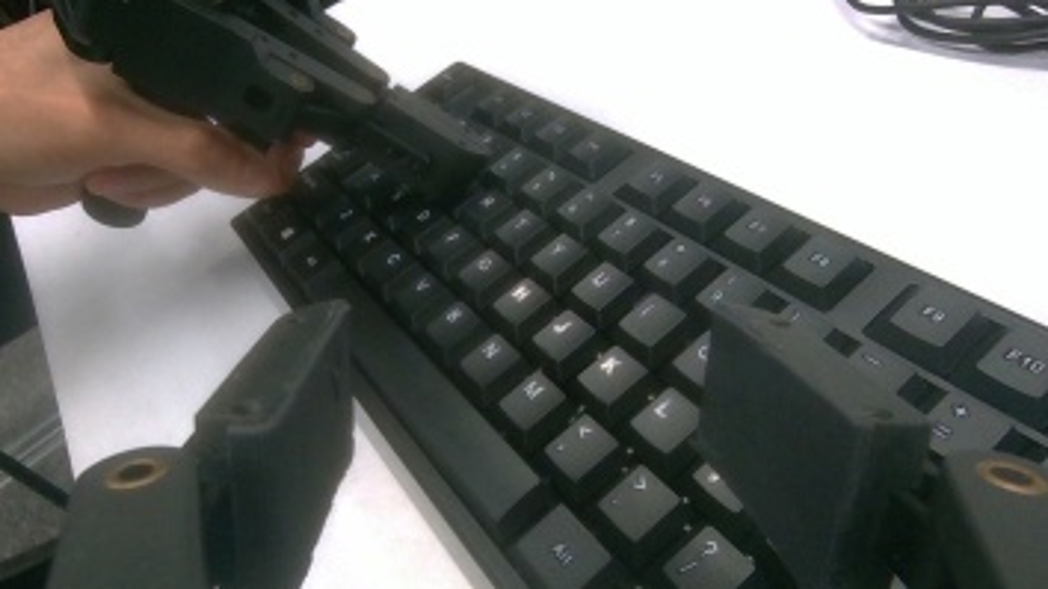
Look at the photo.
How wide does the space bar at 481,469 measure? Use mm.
17 millimetres
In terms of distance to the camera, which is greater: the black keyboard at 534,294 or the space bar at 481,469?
That's the black keyboard.
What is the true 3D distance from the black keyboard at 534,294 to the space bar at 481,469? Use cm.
Roughly 5 centimetres.
